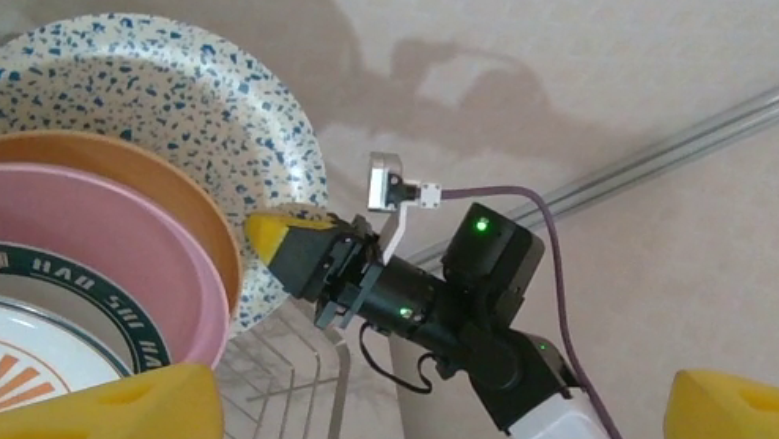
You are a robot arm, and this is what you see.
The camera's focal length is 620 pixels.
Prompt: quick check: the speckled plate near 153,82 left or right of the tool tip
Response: left

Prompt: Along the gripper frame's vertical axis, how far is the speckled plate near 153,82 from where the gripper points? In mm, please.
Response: 59 mm down

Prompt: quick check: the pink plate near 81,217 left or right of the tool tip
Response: left

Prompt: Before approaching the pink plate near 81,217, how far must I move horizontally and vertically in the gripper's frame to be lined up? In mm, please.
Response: 202 mm left, then 99 mm down

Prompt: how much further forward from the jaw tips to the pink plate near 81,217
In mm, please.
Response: 220 mm

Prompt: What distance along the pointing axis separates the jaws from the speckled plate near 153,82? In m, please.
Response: 0.33 m

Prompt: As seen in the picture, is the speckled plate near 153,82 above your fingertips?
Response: yes

